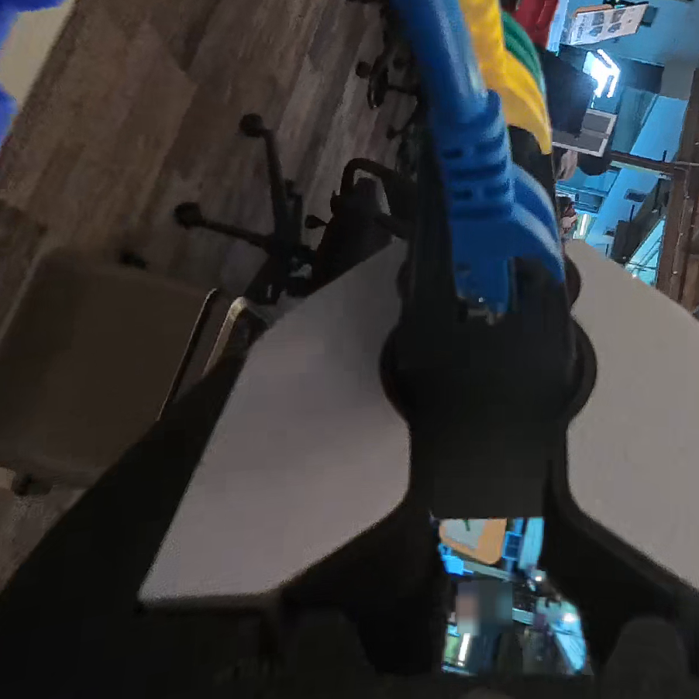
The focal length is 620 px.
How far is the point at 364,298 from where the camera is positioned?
0.11 meters

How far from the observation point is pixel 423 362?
83 mm

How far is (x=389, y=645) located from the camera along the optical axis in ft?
0.38

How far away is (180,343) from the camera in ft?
4.27

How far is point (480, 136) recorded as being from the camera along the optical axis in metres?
0.07

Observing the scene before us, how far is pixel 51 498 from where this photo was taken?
64.38 inches

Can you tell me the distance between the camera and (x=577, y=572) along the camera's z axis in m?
0.07
